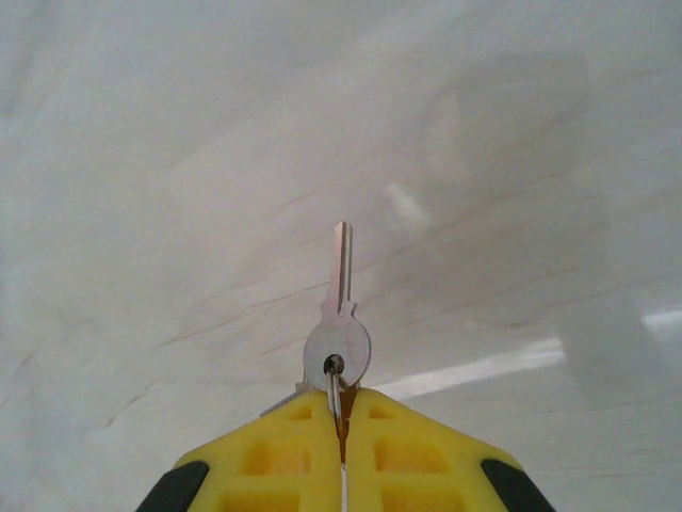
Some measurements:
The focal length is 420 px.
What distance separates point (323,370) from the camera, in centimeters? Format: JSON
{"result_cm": 9.2}
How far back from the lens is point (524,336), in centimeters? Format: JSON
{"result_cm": 11.2}
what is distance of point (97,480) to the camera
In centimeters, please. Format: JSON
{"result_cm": 21.8}
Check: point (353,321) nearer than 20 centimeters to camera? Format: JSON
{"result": true}
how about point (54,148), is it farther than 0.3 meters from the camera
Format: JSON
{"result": false}
